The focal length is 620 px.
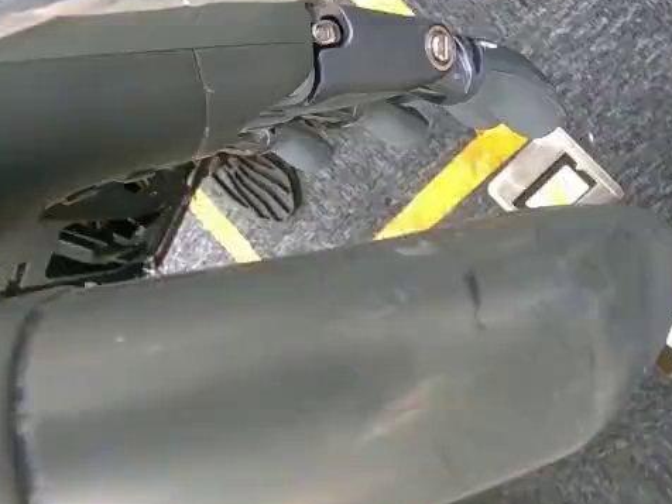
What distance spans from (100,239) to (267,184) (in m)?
0.47

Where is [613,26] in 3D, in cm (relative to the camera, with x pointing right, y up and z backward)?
(29.6, 24.1, -63.9)

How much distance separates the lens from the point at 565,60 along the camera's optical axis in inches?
26.64

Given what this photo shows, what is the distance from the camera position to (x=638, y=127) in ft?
2.18

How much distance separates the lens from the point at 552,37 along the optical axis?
67.4 centimetres

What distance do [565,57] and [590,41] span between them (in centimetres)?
3.1

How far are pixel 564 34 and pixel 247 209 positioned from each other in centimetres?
55.3

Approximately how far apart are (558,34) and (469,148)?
0.562ft

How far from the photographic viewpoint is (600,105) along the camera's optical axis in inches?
26.61

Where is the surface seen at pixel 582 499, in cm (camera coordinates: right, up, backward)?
(38.1, -38.2, -90.1)

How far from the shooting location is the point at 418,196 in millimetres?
849

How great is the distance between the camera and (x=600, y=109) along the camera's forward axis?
0.68 meters

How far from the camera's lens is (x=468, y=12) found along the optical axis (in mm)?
714

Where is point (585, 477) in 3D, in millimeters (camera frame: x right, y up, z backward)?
(377, -342, -884)

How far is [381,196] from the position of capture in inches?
34.71

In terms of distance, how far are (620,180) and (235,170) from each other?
0.56m

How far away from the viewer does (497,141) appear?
753 mm
